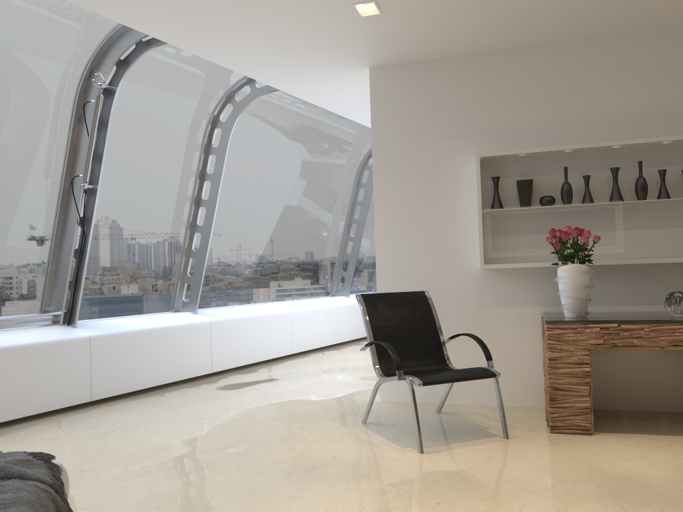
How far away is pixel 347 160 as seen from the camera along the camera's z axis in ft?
30.0

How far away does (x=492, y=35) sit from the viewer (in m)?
4.53

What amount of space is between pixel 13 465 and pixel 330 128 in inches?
264

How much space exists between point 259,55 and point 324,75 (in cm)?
75

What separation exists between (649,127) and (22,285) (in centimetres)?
532

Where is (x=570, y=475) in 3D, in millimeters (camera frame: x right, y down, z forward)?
(1220, 1171, 3151)

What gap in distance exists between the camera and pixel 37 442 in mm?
4154

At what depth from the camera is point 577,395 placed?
391cm

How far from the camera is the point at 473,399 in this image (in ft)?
15.9

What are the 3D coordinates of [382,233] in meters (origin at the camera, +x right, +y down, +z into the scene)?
(0.35, -0.19, 5.11)

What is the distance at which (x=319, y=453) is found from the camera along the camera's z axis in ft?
12.1

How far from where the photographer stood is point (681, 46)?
4.44 m

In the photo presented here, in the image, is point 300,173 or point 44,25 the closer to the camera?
point 44,25

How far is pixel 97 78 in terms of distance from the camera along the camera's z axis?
5073mm

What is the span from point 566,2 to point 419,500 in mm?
3321

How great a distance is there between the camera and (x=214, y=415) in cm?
480

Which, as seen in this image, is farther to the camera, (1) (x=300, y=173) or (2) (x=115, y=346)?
(1) (x=300, y=173)

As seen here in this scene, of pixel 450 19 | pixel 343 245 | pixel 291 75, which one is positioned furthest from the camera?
pixel 343 245

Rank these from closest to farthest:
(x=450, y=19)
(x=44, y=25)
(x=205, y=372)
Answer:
(x=450, y=19) → (x=44, y=25) → (x=205, y=372)

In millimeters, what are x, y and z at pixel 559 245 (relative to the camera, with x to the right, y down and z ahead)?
(1668, -84, 4517)

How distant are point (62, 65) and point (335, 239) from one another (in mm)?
5243

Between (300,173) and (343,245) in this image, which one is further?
(343,245)

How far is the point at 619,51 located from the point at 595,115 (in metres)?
0.51
